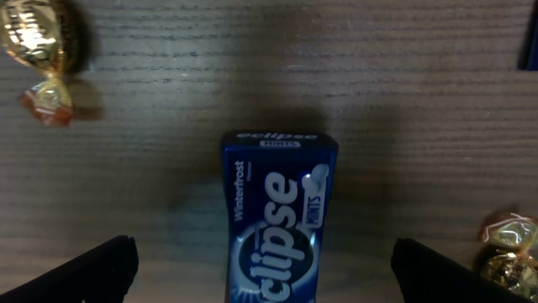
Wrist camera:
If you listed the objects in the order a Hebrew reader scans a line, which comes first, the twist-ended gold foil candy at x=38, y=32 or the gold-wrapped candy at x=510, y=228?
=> the gold-wrapped candy
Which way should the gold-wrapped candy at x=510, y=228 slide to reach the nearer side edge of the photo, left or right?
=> right
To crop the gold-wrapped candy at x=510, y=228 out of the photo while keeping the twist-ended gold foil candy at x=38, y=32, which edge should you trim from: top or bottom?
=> bottom
